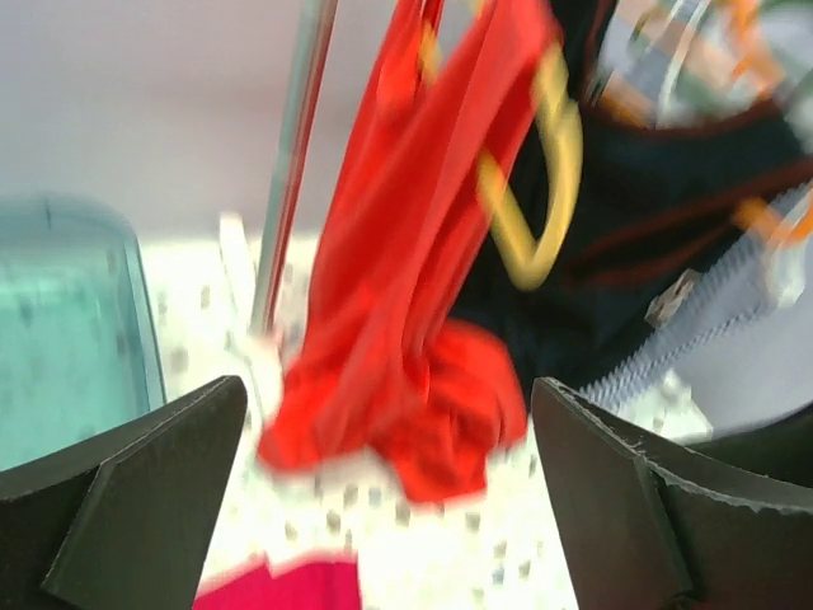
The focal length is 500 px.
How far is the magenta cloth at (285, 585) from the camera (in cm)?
41.5
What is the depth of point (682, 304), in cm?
51.0
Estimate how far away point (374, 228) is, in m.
0.40
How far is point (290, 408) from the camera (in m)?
0.48
